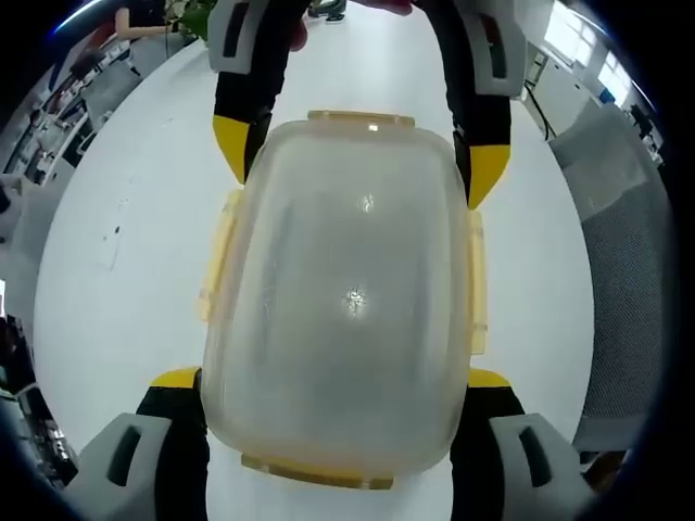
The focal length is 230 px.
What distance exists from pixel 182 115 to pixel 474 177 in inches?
16.08

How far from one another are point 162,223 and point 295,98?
0.210 m

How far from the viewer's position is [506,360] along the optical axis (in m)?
0.132

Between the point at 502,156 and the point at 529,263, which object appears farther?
the point at 529,263

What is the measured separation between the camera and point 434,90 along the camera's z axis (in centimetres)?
22.5

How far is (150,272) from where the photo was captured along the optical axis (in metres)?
0.167

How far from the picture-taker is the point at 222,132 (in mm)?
91

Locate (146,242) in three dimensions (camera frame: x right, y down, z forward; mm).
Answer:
(-209, -22, 177)

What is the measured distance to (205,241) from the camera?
172 mm

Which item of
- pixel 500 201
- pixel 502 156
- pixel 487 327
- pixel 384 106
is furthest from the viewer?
pixel 384 106

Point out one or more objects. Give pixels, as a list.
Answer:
- white table (130, 239)
- yellow latches (477, 283)

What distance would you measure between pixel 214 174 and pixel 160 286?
4.78 inches

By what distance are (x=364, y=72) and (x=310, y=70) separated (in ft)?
0.268

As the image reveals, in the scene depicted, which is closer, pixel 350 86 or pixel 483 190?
pixel 483 190

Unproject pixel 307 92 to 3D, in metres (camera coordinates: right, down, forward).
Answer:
(-0.044, -0.213, 0.227)

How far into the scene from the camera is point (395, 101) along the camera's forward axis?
21.5 centimetres

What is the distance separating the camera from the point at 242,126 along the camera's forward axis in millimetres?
88

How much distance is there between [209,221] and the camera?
17.7cm
